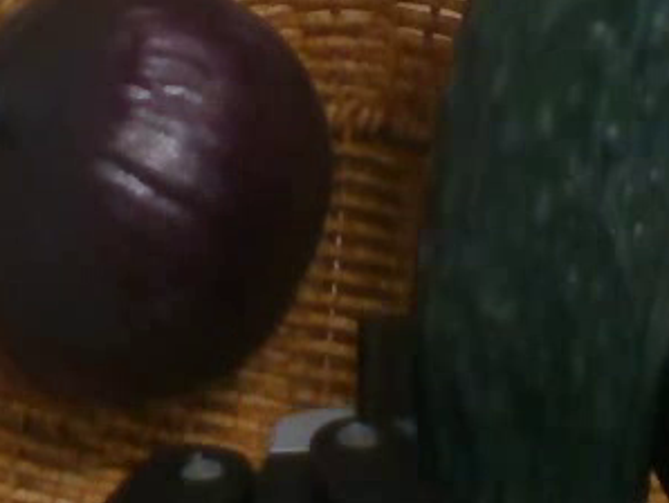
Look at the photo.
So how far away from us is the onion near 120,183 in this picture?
It's about 21.7 centimetres away.

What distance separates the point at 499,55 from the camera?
Around 15.0 centimetres.

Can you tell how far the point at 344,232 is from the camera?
About 28.1 centimetres from the camera.

